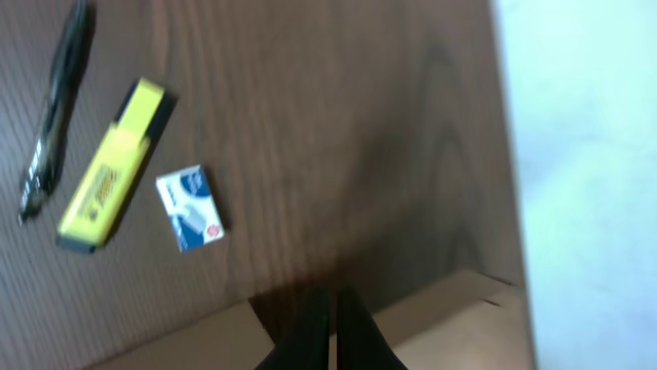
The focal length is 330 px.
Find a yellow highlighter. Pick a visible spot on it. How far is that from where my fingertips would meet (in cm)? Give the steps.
Where the fingertips would meet: pixel (328, 303), depth ≈ 9.5 cm
Yellow highlighter: pixel (136, 130), depth ≈ 21.4 cm
Forward = object depth − fingertip depth = 21.4 − 9.5 = 11.9 cm
Right of the fingertips ≈ -12.6 cm
Down from the fingertips ≈ -7.0 cm
Straight-line distance = √(forward² + right² + down²) = √(11.9² + (-12.6)² + (-7.0)²) = 18.7 cm
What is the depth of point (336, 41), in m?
0.286
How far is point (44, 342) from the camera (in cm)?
21.5
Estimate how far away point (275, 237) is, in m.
0.277
